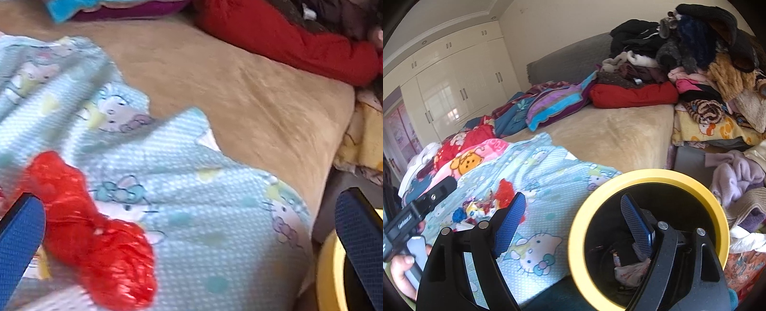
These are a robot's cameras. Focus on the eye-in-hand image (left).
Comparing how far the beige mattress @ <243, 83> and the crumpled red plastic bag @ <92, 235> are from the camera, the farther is the beige mattress.
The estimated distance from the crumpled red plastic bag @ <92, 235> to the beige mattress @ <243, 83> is 49.4 centimetres.
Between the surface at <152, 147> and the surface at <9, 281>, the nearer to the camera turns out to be the surface at <9, 281>.
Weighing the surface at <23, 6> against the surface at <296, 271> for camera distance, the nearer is the surface at <296, 271>.
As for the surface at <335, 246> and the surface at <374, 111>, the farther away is the surface at <374, 111>.
